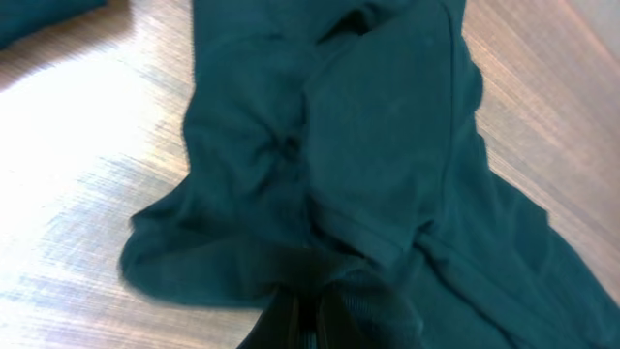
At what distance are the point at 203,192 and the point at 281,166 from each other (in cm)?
5.0

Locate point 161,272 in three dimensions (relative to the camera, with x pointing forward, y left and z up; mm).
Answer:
(168, 81, -53)

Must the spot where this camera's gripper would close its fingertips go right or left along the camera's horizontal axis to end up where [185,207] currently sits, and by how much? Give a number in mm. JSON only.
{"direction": "left", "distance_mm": 70}

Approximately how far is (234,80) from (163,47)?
0.179 feet

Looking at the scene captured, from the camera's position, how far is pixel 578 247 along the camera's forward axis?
14.48 inches

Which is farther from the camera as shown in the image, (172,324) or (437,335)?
(437,335)

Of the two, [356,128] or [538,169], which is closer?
[356,128]

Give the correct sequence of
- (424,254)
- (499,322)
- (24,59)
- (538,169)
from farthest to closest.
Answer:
(538,169), (499,322), (424,254), (24,59)

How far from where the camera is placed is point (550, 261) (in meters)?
0.314

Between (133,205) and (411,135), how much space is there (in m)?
0.173

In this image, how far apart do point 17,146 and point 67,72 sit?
4.6 centimetres

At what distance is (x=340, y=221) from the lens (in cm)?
19.3

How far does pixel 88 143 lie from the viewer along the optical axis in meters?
0.173

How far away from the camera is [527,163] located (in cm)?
33.4

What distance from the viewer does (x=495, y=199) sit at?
25.6cm

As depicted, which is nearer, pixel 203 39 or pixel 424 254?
pixel 203 39

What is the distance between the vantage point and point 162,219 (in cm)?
17.8

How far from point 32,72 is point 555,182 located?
0.470 meters

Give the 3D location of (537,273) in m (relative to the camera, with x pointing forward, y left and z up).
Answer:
(0.303, -0.220, -0.096)

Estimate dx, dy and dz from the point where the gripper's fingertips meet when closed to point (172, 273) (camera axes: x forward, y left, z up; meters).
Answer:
(0.073, 0.073, -0.020)

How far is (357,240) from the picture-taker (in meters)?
0.195

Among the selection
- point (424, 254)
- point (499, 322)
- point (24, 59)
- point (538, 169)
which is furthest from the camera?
point (538, 169)

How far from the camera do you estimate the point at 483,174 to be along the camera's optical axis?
249 millimetres

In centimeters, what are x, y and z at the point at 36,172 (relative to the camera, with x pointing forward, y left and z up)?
(16.3, 14.4, 0.1)

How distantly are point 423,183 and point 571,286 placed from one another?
247 mm

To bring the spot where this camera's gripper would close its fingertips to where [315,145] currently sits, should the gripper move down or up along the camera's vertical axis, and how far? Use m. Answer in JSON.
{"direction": "up", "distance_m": 0.050}

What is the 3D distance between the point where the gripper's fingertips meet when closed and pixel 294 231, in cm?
10.9
